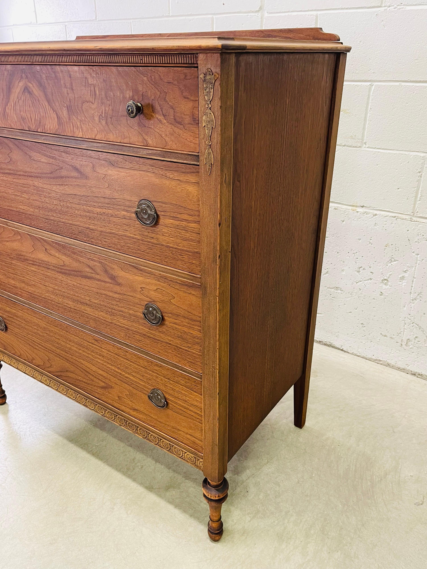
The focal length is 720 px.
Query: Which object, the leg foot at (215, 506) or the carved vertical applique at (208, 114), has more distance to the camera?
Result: The leg foot.
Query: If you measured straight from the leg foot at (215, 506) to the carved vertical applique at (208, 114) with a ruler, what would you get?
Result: 1.01 m.
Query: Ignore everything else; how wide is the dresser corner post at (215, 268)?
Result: 0.06 m.
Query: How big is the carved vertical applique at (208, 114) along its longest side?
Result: 0.21 m.
